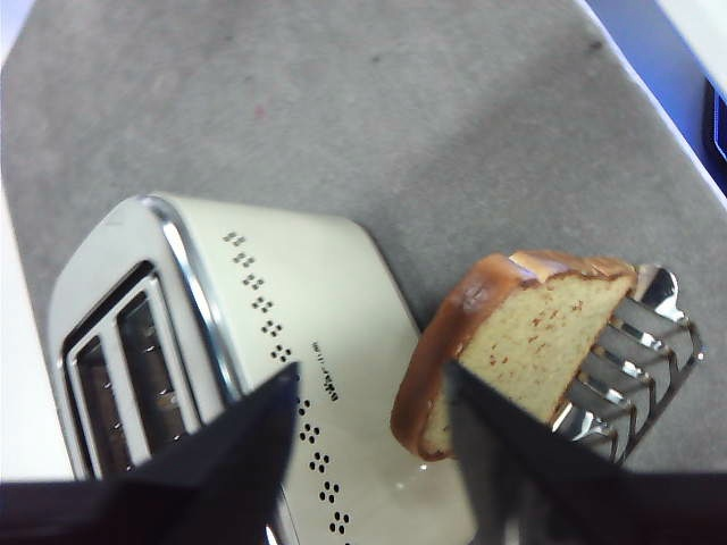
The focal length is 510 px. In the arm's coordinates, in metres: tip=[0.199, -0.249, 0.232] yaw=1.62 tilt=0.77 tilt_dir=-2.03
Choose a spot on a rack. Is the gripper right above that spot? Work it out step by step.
Rack: at (642, 363)
Where the gripper would land: (630, 319)
Error right in the image ≈ 0.006 m
Error up in the image ≈ -0.025 m
Image right, in the arm's axes = (cos(yaw), sin(yaw)) = (cos(1.62), sin(1.62)) = (-0.049, 0.999)
Image up, in the arm's axes = (-sin(yaw), cos(yaw)) = (-0.999, -0.049)
Move = error right * image right + error up * image up = 0.006 * (-0.049, 0.999) + (-0.025) * (-0.999, -0.049) = (0.025, 0.007) m
New position = tip + move = (0.199, -0.249) + (0.025, 0.007) = (0.224, -0.242) m
Length of the move = sqrt(0.025^2 + 0.007^2) = 0.026 m
Lined up (within 0.02 m)? 0.026 >= 0.02, so no
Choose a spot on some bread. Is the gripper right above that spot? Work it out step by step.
Bread: at (517, 342)
Where the gripper would land: (630, 319)
Error right in the image ≈ -0.021 m
Error up in the image ≈ -0.003 m
Image right, in the arm's axes = (cos(yaw), sin(yaw)) = (cos(1.62), sin(1.62)) = (-0.049, 0.999)
Image up, in the arm's axes = (-sin(yaw), cos(yaw)) = (-0.999, -0.049)
Move = error right * image right + error up * image up = -0.021 * (-0.049, 0.999) + (-0.003) * (-0.999, -0.049) = (0.004, -0.021) m
New position = tip + move = (0.199, -0.249) + (0.004, -0.021) = (0.203, -0.270) m
Length of the move = sqrt(0.004^2 + (-0.021)^2) = 0.021 m
Lined up (within 0.02 m)? 0.021 >= 0.02, so no
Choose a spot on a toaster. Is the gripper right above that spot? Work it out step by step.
Toaster: at (308, 342)
Where the gripper would land: (630, 319)
Error right in the image ≈ -0.121 m
Error up in the image ≈ -0.008 m
Image right, in the arm's axes = (cos(yaw), sin(yaw)) = (cos(1.62), sin(1.62)) = (-0.049, 0.999)
Image up, in the arm's axes = (-sin(yaw), cos(yaw)) = (-0.999, -0.049)
Move = error right * image right + error up * image up = -0.121 * (-0.049, 0.999) + (-0.008) * (-0.999, -0.049) = (0.014, -0.120) m
New position = tip + move = (0.199, -0.249) + (0.014, -0.120) = (0.213, -0.369) m
Length of the move = sqrt(0.014^2 + (-0.120)^2) = 0.121 m
Lined up (within 0.02 m)? 0.121 >= 0.02, so no
